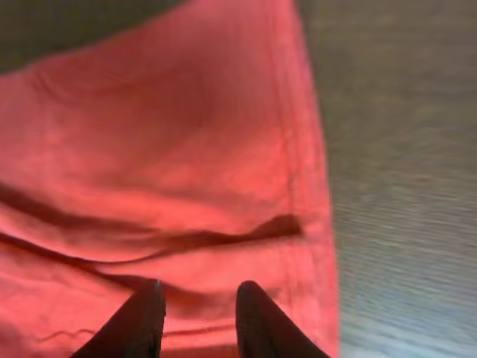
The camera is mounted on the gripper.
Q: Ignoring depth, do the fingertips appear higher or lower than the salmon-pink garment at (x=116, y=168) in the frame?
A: In the frame, the fingertips appear lower than the salmon-pink garment at (x=116, y=168).
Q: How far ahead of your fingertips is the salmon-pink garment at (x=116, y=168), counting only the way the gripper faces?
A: The salmon-pink garment at (x=116, y=168): 5.4 inches.
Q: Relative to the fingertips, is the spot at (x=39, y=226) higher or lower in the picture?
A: In the picture, the spot at (x=39, y=226) appears higher than the fingertips.
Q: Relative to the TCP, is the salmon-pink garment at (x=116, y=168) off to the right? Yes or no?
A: no
